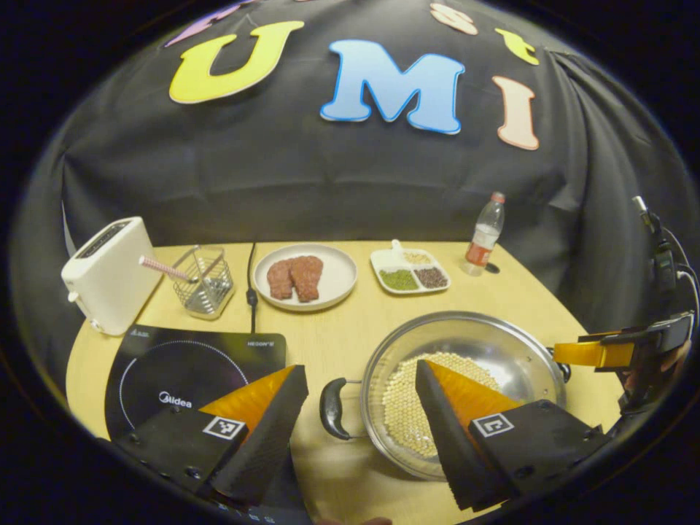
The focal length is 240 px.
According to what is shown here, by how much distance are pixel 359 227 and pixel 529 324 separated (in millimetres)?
492

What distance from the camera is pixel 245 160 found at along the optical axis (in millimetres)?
460

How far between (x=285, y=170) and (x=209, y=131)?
23.2 centimetres

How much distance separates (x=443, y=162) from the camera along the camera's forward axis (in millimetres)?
524

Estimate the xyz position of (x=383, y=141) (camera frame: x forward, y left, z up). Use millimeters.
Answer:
(480, -78, 327)

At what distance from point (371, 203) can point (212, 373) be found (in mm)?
529

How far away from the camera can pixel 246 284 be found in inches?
17.68

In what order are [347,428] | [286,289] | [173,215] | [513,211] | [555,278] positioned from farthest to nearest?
[555,278]
[513,211]
[173,215]
[286,289]
[347,428]

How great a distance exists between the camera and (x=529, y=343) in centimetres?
24.1

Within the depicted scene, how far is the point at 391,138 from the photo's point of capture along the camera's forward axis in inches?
18.79

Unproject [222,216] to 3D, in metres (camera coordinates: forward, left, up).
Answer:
(0.532, 0.331, 0.135)

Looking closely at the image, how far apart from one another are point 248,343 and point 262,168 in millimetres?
432

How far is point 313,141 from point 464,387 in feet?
1.822

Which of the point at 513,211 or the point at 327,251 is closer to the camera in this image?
the point at 327,251

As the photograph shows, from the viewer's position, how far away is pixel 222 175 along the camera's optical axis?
0.467 m

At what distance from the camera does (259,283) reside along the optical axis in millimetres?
434

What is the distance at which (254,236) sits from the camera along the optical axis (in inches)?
22.94

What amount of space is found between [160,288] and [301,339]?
1.205 ft

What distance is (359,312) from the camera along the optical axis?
1.312ft

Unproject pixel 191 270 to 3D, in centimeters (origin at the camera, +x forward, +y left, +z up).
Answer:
(36.7, 29.9, -1.7)

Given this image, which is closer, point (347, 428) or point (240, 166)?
point (347, 428)

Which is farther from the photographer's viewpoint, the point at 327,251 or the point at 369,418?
the point at 327,251

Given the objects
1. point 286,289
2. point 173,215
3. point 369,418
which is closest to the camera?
point 369,418
